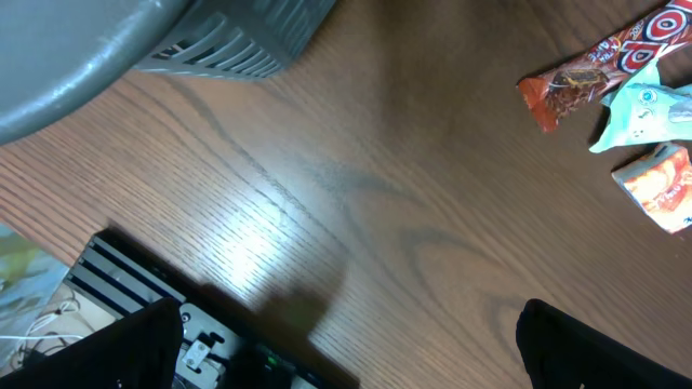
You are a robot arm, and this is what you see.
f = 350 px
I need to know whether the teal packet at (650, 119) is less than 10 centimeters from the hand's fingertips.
No.
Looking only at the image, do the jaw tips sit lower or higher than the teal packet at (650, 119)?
Lower.
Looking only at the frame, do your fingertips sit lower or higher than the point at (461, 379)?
Higher.
